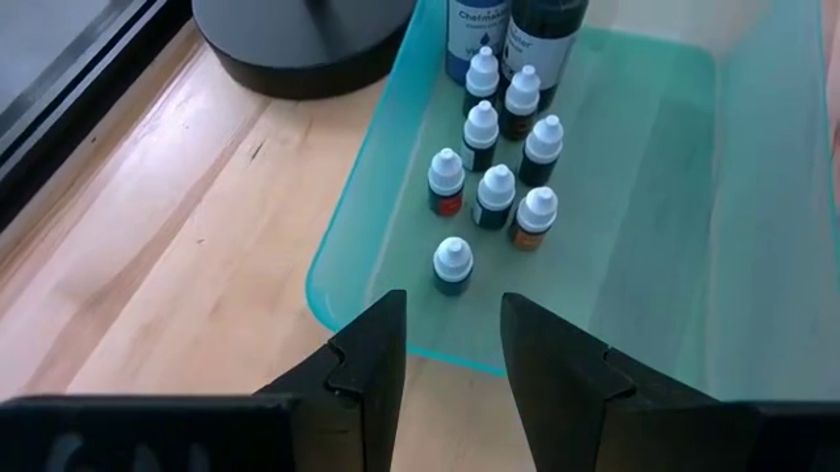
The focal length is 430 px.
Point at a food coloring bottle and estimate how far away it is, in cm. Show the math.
Pixel: (448, 168)
Edges: (428, 182), (463, 182)
Size in the image = 463 - 428 = 35 px
True size ~ 1.8 cm
Distance from the camera = focal length * true size / size in the image = 430 * 1.8 / 35 = 22.1 cm
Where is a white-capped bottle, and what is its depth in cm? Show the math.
Pixel: (496, 185)
Edges: (478, 192), (512, 200)
Size in the image = sqrt((512 - 478)**2 + (200 - 192)**2) = 35 px
True size ~ 1.7 cm
Distance from the camera = focal length * true size / size in the image = 430 * 1.7 / 35 = 20.9 cm
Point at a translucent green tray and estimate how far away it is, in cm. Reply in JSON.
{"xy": [684, 262], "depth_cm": 22.2}
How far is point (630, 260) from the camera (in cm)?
22.4
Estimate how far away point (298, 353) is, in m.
0.213
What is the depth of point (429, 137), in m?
0.258
